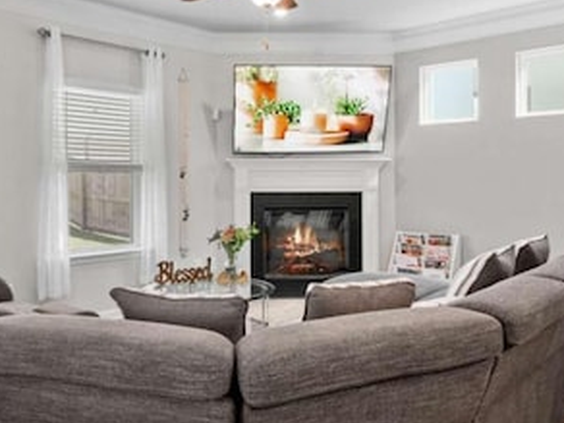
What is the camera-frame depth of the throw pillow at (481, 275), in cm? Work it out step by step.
Edge pixels: (448, 286), (516, 256)
Actual size across the line of sight ~ 37.0 cm
Apparent size = sqrt((516 - 448)**2 + (286 - 256)**2) = 74 px
Focal length ~ 600 px
Depth = focal length * actual size / apparent size = 600 * 37.0 / 74 = 300.0 cm
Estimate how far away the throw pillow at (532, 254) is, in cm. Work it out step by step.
Edge pixels: (547, 235), (515, 273)
Actual size across the line of sight ~ 27.9 cm
Apparent size = sqrt((547 - 515)**2 + (273 - 235)**2) = 50 px
Depth = focal length * actual size / apparent size = 600 * 27.9 / 50 = 334.8 cm
